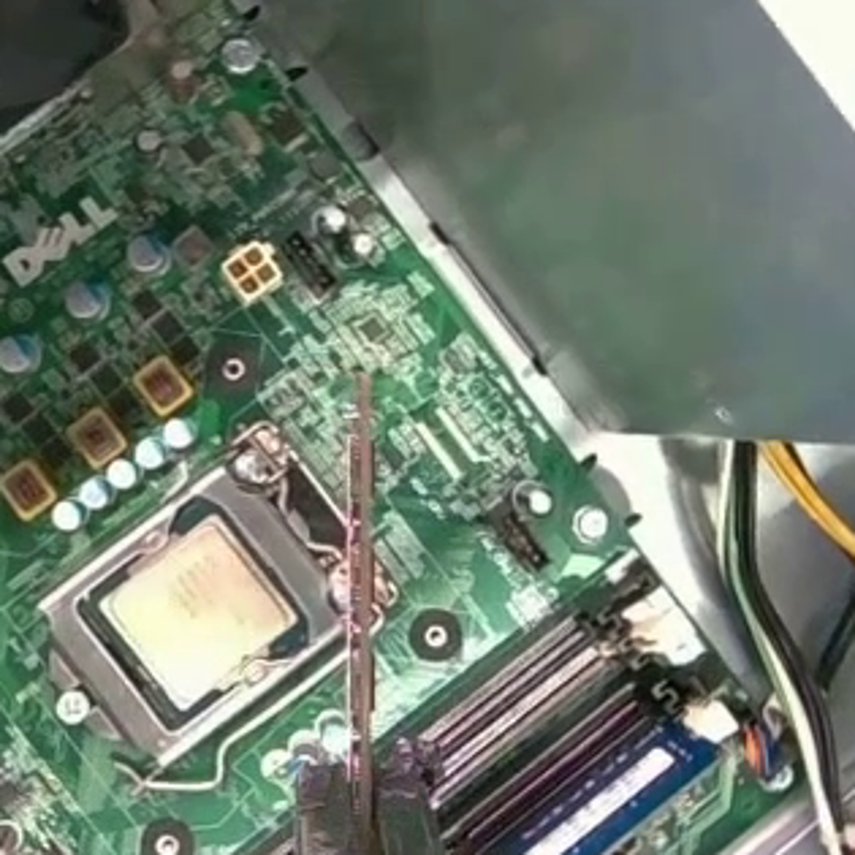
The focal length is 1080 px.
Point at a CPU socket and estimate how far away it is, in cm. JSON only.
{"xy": [199, 617], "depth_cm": 23.4}
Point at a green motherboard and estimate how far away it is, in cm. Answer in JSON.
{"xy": [31, 476], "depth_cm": 23.1}
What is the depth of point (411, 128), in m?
0.225
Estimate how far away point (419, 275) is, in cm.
24.6
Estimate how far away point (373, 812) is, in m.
0.134
